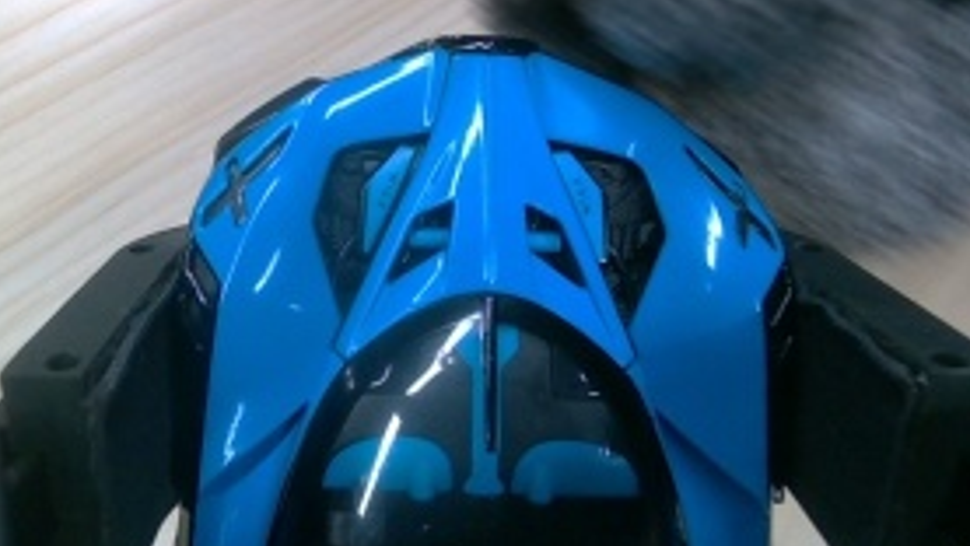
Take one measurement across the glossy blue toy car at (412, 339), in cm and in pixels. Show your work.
Actual size ≈ 5.4 cm
Opposite edges: (199, 338), (769, 342)
Size in pixels = √((769 - 199)² + (342 - 338)²) = 570 px
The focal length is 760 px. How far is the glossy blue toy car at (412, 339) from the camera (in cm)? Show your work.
Depth = focal length · actual size / size in pixels = 760 · 5.4 / 570 = 7.2 cm
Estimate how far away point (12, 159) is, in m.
0.190
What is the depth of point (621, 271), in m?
0.073
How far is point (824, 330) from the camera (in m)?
0.073
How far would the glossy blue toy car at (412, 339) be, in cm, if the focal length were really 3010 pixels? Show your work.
Depth = focal length · actual size / size in pixels = 3010 · 5.4 / 570 = 28.5 cm
